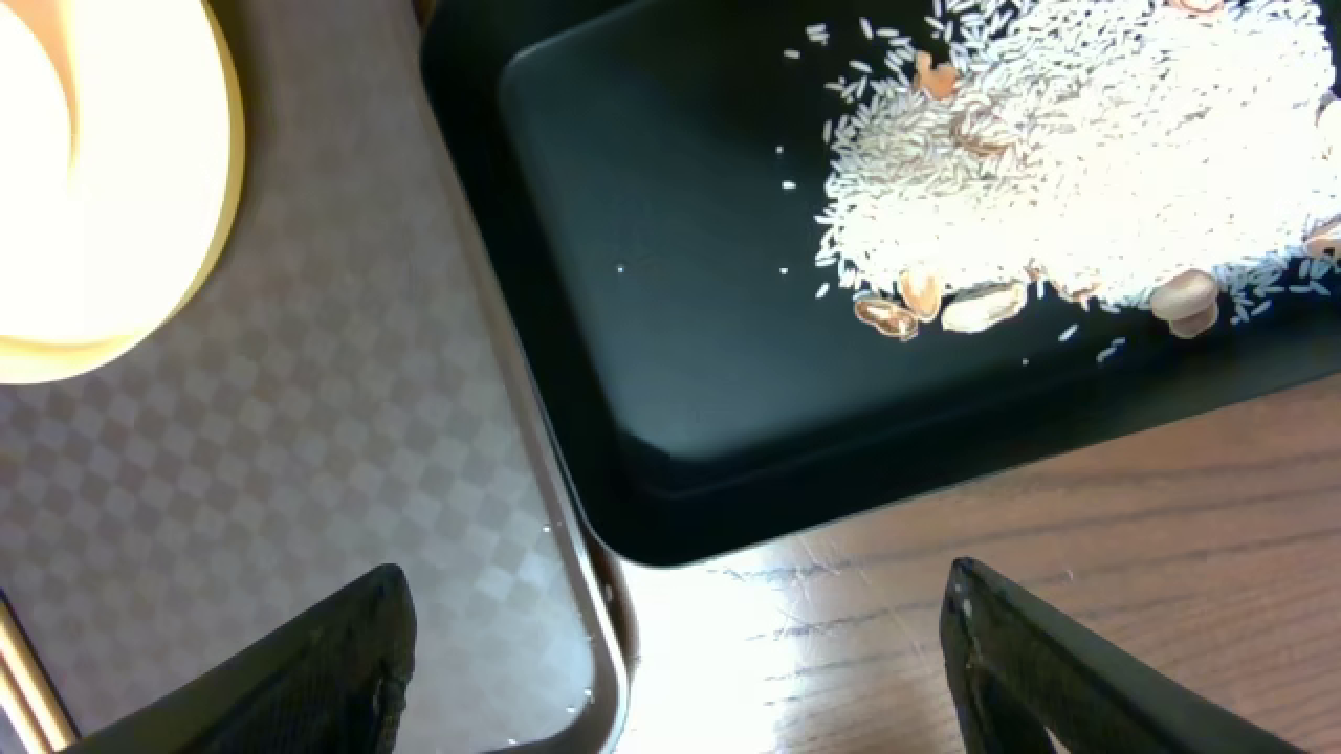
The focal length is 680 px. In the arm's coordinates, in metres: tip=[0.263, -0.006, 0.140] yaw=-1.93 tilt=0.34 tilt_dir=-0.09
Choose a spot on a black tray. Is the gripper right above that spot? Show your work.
Black tray: at (751, 419)
Spot straight below the gripper: (705, 428)
Error right in the picture ≈ 0.016 m
Error up in the picture ≈ 0.003 m
Picture right, in the arm's axes = (cos(yaw), sin(yaw)) = (cos(-1.93), sin(-1.93)) = (-0.352, -0.936)
Picture up, in the arm's axes = (-sin(yaw), cos(yaw)) = (0.936, -0.352)
Move = error right × picture right + error up × picture up = 0.016 × (-0.352, -0.936) + 0.003 × (0.936, -0.352) = (-0.003, -0.016) m
Goal = tip + move = (0.263, -0.006) + (-0.003, -0.016) = (0.260, -0.022) m
Distance to move = √((-0.003)² + (-0.016)²) = 0.016 m
Lined up (within 0.02 m)? 0.016 < 0.02, so yes
